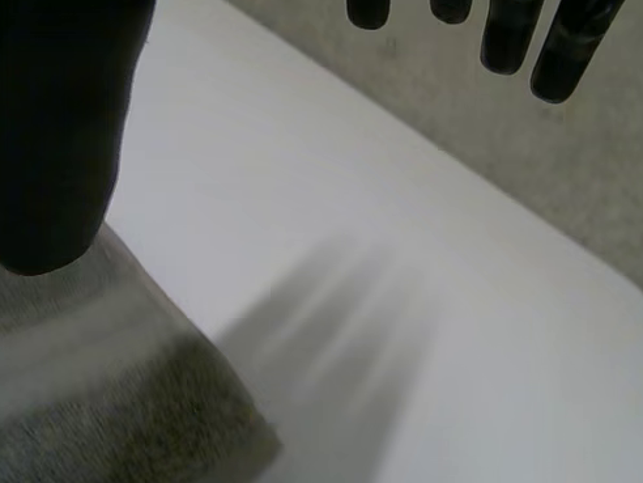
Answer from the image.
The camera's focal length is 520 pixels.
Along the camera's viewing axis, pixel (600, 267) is sixty centimetres out.
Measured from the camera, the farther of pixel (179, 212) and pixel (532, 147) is pixel (532, 147).
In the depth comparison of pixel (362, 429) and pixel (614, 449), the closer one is pixel (362, 429).
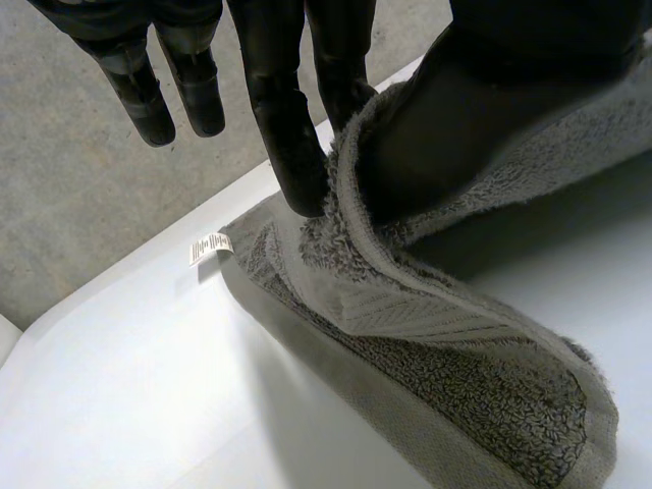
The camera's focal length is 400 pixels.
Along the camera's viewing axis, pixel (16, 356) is fifty-two centimetres out.
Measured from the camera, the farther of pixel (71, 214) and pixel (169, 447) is pixel (71, 214).
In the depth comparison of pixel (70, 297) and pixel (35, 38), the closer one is pixel (35, 38).
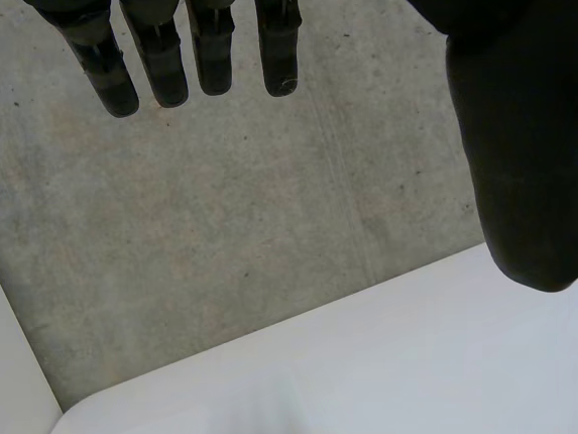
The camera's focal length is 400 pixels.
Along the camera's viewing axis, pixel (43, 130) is sixty centimetres out.
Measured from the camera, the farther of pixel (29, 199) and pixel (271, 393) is pixel (29, 199).
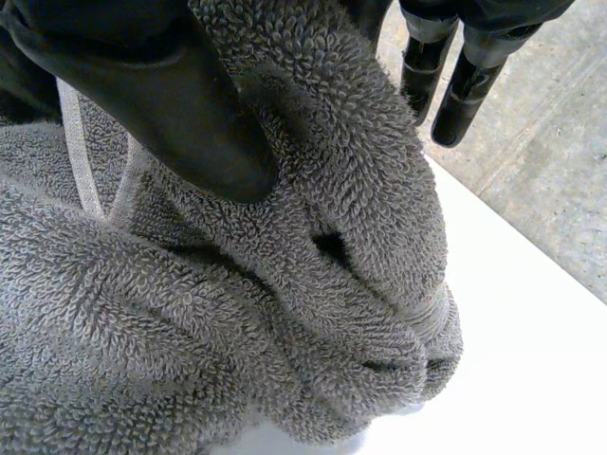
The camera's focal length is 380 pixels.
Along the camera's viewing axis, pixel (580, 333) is forty-three centimetres out.
